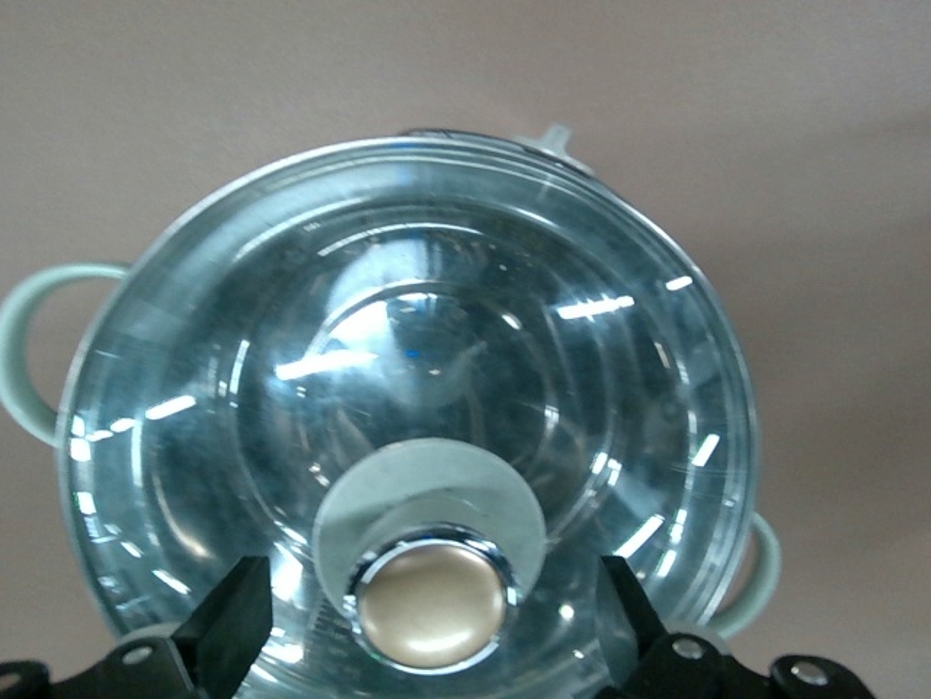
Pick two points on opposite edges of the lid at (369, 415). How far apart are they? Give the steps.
Physical span ≈ 24.4 cm
Endpoints: (64, 415), (752, 415)
Span in pixels = 752 - 64 = 688 px
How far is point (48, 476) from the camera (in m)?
0.324
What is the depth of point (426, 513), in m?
0.156
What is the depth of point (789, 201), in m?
0.323
